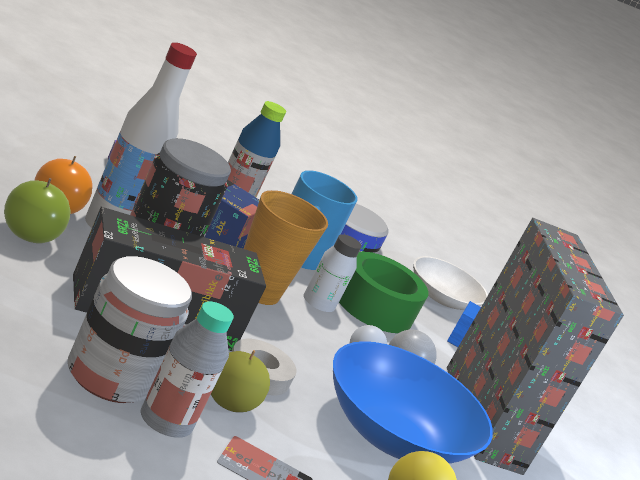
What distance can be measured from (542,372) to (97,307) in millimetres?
472

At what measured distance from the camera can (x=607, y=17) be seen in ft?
14.301

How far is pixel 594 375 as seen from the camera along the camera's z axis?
5.547 feet

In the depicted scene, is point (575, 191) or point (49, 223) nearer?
point (49, 223)

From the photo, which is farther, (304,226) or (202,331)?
(304,226)

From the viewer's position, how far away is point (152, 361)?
45.38 inches

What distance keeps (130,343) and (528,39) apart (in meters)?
2.507

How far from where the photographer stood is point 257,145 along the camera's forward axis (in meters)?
1.602

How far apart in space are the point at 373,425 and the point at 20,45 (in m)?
0.888

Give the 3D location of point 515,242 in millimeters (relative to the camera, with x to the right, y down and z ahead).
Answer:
(309, 4, 2006)

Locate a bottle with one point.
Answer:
[188, 372]

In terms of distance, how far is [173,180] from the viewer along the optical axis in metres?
1.318

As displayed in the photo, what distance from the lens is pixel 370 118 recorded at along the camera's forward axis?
223.7 cm

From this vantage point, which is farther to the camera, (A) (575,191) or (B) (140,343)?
(A) (575,191)

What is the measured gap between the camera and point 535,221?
4.683 ft

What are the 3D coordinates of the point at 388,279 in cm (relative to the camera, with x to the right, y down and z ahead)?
(8.6, 5.0, 160.3)

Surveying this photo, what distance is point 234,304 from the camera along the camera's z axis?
1309mm

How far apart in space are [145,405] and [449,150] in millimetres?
1217
